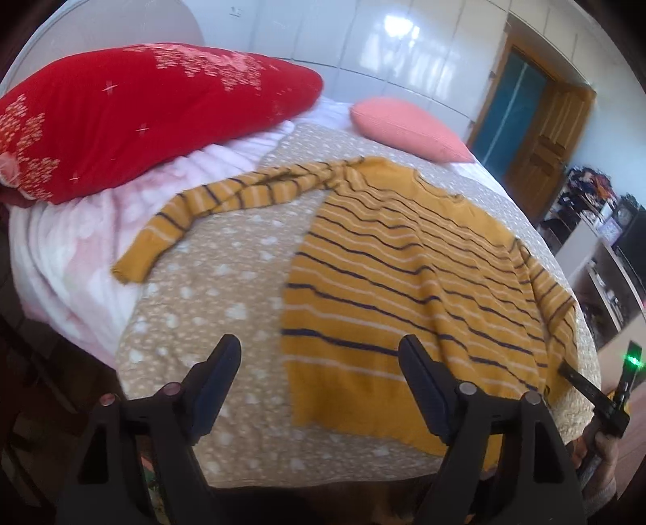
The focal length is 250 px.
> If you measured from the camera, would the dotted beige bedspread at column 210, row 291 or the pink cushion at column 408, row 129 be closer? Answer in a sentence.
Of the dotted beige bedspread at column 210, row 291 and the pink cushion at column 408, row 129, the shallower in depth is the dotted beige bedspread.
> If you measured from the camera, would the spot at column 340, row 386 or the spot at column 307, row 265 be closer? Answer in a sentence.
Of the spot at column 340, row 386 and the spot at column 307, row 265, the shallower in depth is the spot at column 340, row 386.
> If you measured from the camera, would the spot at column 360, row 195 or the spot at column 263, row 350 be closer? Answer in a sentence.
Of the spot at column 360, row 195 and the spot at column 263, row 350, the shallower in depth is the spot at column 263, row 350.
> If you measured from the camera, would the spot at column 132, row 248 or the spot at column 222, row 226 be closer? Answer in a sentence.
Of the spot at column 132, row 248 and the spot at column 222, row 226, the shallower in depth is the spot at column 132, row 248.
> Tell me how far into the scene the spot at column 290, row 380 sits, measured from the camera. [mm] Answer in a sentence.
Measured from the camera, the spot at column 290, row 380 is 181 mm away.
